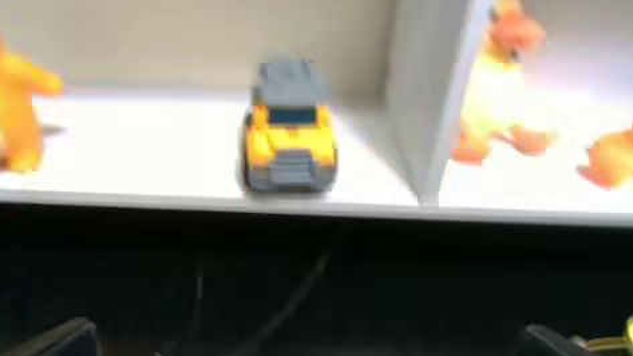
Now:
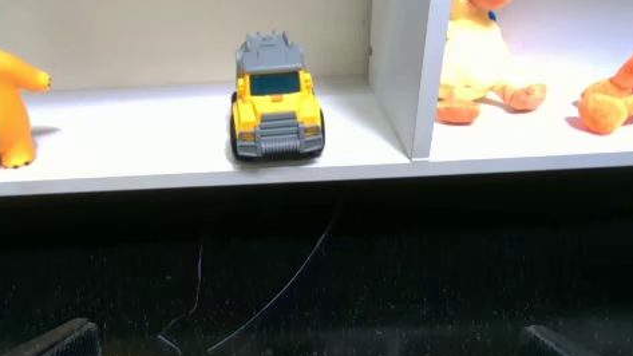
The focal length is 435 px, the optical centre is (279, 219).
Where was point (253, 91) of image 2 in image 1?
[270, 124]
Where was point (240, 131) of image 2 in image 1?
[253, 162]
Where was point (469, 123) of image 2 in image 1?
[479, 163]
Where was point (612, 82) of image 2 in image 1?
[626, 136]
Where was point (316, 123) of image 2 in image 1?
[330, 161]
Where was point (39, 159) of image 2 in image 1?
[46, 165]
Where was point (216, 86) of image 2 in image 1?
[230, 91]
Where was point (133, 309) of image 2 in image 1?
[132, 321]
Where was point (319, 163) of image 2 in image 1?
[329, 198]
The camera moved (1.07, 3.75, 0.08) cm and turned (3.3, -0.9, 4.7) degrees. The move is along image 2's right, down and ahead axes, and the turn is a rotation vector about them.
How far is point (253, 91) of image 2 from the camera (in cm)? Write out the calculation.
In image 1: (270, 124)
Lens distortion: small
With the camera's turn undone = (270, 124) rotated by (-3.3, 0.9, -4.7) degrees = (270, 151)
Disparity in y = 151 - 91 = 60 px
Pixels from centre = 151 - 219 = -68 px
Depth = (focal length * move down - pixels from centre * move ahead) / disparity = (435 * 3.75 - (-68) * 0.08) / 60 = (1631.25 - (-5.44)) / 60 = 1636.69 / 60 = 27.3 cm
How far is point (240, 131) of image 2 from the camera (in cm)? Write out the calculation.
In image 1: (253, 162)
Lens distortion: small
With the camera's turn undone = (253, 162) rotated by (-3.3, 0.9, -4.7) degrees = (256, 189)
Disparity in y = 189 - 131 = 58 px
Pixels from centre = 189 - 219 = -30 px
Depth = (focal length * move down - pixels from centre * move ahead) / disparity = (435 * 3.75 - (-30) * 0.08) / 58 = (1631.25 - (-2.4)) / 58 = 1633.65 / 58 = 28.2 cm
